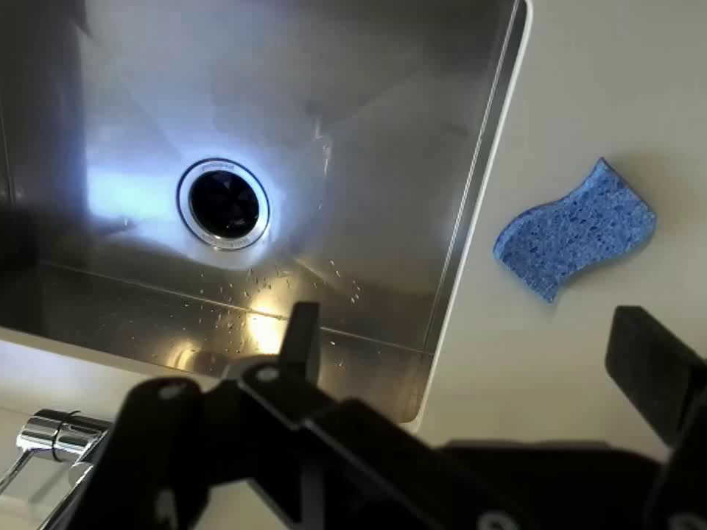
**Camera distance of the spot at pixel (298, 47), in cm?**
57.0 cm.

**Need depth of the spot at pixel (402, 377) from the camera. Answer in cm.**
68.8 cm.

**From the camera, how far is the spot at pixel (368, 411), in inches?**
3.7 in.

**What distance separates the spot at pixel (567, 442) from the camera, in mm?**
512 mm.

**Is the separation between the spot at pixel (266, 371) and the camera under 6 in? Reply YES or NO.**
YES.

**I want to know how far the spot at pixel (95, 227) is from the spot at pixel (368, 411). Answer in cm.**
71.0 cm.

